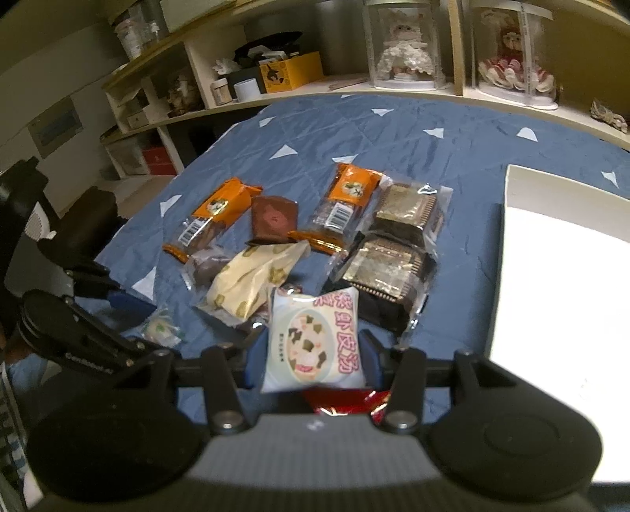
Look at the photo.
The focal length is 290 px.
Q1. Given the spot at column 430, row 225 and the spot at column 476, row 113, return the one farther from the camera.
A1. The spot at column 476, row 113.

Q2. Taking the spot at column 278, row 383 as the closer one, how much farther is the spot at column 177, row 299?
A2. Around 157 millimetres.

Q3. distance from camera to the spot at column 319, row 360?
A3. Around 121 millimetres.

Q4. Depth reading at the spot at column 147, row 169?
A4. Around 1217 millimetres.

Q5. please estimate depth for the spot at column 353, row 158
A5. Around 372 millimetres.

